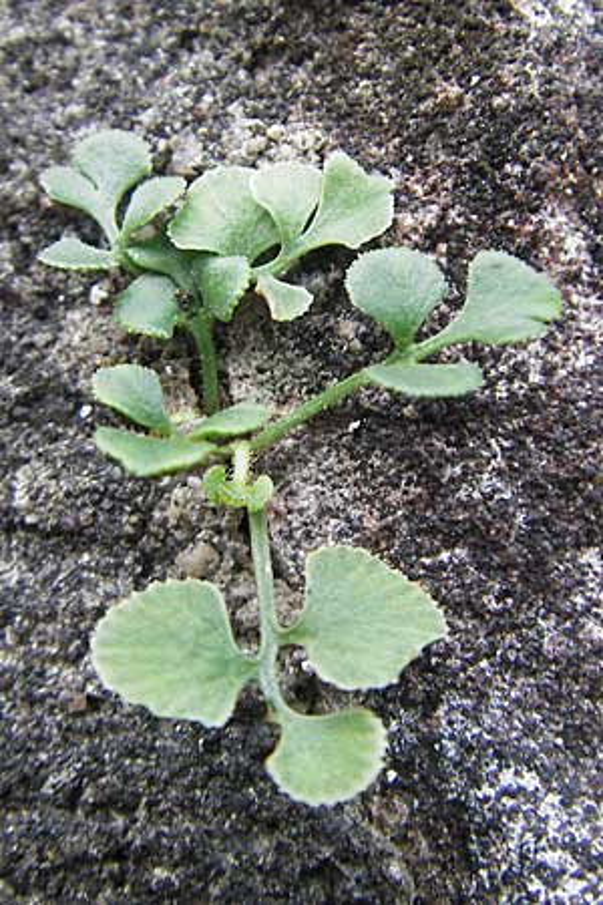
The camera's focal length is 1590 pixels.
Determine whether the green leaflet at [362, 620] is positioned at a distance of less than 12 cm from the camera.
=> Yes
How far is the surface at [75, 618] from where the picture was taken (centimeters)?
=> 9.4
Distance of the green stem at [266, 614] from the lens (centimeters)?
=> 8.8
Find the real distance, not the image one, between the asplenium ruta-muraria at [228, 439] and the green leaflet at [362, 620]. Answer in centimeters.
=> 1.8
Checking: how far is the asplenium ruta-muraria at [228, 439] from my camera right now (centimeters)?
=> 9.8
